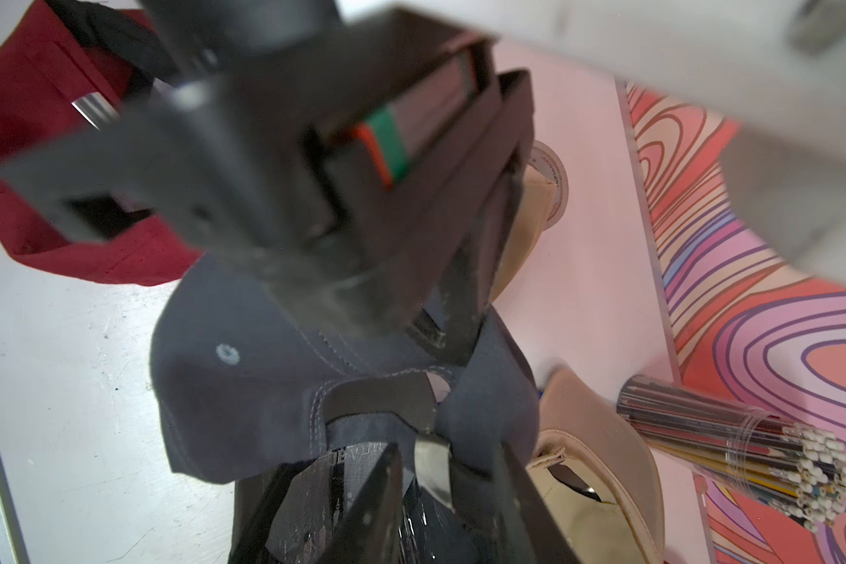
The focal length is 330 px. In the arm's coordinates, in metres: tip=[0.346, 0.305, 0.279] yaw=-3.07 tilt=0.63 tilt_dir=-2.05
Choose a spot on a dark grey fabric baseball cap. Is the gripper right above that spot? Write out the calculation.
Dark grey fabric baseball cap: pixel (248, 375)
Spot straight below the gripper: (363, 341)
Offset right in the image ≈ -0.065 m
Offset up in the image ≈ 0.015 m, after correcting for the viewing angle (in raw pixels, the point is below the landing spot)
Image right, in the arm's axes = (cos(yaw), sin(yaw)) = (cos(-3.07), sin(-3.07)) = (-0.997, -0.072)
Image up, in the arm's axes = (-sin(yaw), cos(yaw)) = (0.072, -0.997)
Move = offset right * image right + offset up * image up = -0.065 * (-0.997, -0.072) + 0.015 * (0.072, -0.997) = (0.066, -0.010) m
Goal = tip + move = (0.346, 0.305) + (0.066, -0.010) = (0.412, 0.295) m
Distance to move = sqrt(0.066^2 + (-0.010)^2) = 0.067 m
Lined up (within 0.02 m)? 0.067 >= 0.02, so no
